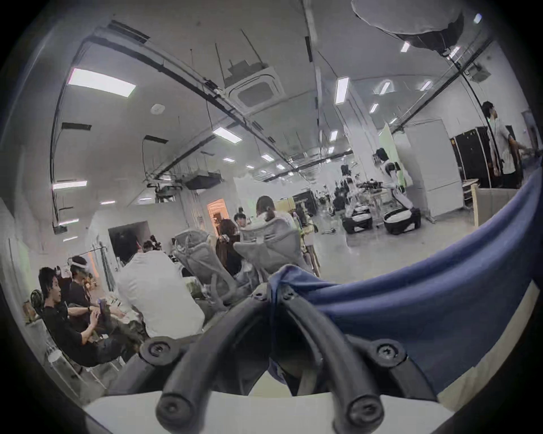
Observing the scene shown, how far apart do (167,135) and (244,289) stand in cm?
625.4

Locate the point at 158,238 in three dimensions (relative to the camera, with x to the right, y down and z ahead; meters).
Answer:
(-4.586, 0.837, 5.474)

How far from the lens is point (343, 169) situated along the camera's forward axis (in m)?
3.376

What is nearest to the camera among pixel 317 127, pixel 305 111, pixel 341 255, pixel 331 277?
pixel 331 277

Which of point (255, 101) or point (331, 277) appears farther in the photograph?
point (255, 101)

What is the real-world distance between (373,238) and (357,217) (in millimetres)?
796

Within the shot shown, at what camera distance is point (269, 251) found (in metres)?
1.135

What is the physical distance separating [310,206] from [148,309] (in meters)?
7.029

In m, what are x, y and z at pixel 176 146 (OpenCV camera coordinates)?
(-3.977, -2.971, 5.557)

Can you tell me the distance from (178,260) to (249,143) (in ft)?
21.431

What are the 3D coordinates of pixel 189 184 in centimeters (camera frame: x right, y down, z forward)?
(-349.1, -141.2, 613.9)

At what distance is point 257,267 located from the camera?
4.295 feet

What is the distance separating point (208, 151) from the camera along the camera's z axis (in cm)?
661.3

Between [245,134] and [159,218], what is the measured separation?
5.113m

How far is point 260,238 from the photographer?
110.1 cm

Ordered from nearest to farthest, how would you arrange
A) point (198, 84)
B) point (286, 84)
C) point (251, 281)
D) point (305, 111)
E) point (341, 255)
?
point (251, 281) < point (341, 255) < point (198, 84) < point (286, 84) < point (305, 111)

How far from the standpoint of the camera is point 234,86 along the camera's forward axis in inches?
81.90

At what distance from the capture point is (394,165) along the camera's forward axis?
2080 millimetres

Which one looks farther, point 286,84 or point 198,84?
point 286,84

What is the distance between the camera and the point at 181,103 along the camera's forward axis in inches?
139.35

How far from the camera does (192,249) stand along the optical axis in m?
1.182

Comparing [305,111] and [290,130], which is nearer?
[305,111]

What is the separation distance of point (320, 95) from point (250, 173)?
4931mm
